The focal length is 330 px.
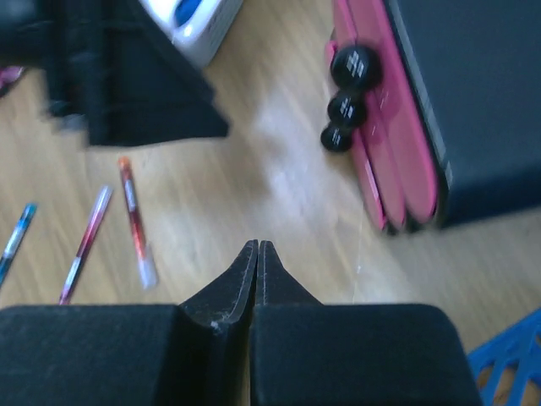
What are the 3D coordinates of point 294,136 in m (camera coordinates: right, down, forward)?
(0.023, -0.071, 0.346)

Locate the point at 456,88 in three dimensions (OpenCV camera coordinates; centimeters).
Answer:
(8.1, -5.2, 14.6)

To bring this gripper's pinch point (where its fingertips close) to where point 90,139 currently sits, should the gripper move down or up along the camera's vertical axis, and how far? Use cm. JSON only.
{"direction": "up", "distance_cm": 5.3}

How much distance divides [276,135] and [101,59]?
213 mm

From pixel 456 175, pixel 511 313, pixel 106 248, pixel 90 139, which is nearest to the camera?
pixel 456 175

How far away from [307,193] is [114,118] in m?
0.203

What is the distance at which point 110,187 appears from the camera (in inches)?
14.49

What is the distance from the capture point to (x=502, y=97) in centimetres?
14.2

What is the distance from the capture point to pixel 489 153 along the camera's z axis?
0.141m

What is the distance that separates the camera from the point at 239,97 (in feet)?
1.181

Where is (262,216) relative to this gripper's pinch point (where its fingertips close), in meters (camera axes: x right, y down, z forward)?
(-0.005, -0.008, 0.192)

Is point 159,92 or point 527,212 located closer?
point 159,92

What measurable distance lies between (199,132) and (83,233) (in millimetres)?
241

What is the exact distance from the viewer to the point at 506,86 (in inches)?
5.61

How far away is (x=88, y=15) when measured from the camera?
143 mm

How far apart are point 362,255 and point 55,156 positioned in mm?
362

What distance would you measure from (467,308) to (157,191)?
1.081 ft

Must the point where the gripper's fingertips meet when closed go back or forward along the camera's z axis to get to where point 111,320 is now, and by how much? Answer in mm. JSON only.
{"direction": "back", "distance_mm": 115}

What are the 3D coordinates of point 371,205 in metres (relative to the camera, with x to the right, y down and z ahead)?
(0.089, 0.000, 0.301)

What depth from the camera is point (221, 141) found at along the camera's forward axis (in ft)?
1.170

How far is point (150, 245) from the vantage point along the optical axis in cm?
35.3

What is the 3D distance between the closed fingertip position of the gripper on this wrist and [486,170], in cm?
10.4

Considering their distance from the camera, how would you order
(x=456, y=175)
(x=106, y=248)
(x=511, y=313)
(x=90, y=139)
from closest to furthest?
(x=456, y=175) → (x=90, y=139) → (x=511, y=313) → (x=106, y=248)

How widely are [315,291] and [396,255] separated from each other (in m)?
0.085

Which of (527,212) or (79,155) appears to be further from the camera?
(79,155)

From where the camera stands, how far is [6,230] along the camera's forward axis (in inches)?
14.96

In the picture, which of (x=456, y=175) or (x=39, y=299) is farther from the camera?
(x=39, y=299)
